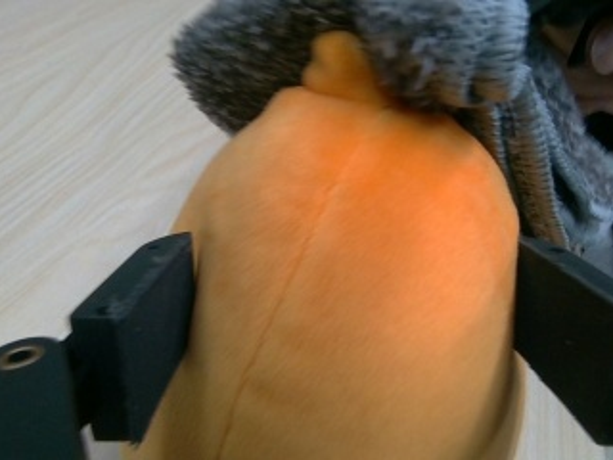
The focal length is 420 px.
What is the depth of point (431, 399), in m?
0.074
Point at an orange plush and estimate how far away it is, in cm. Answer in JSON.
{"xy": [347, 215], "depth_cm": 9.0}
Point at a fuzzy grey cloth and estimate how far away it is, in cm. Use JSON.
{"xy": [458, 56], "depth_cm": 9.4}
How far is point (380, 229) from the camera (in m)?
0.092
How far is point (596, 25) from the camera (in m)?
0.123
